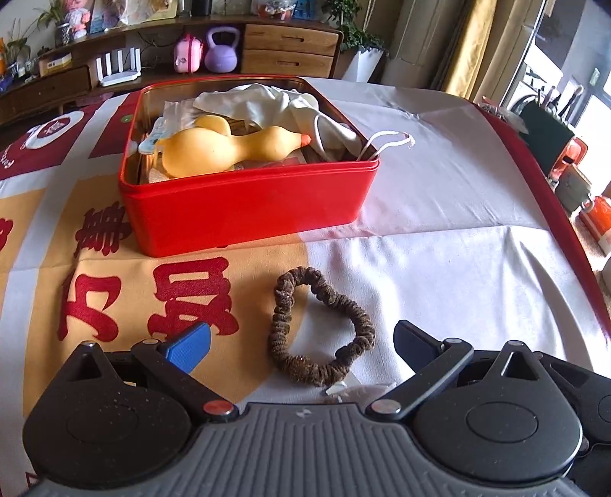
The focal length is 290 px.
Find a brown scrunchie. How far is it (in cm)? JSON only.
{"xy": [300, 368], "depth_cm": 14.0}
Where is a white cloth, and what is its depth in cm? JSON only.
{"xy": [257, 104], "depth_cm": 21.2}
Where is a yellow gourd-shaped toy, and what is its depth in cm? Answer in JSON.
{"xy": [204, 149], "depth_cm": 17.8}
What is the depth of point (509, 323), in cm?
19.4
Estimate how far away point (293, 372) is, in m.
0.14
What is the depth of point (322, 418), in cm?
5.4
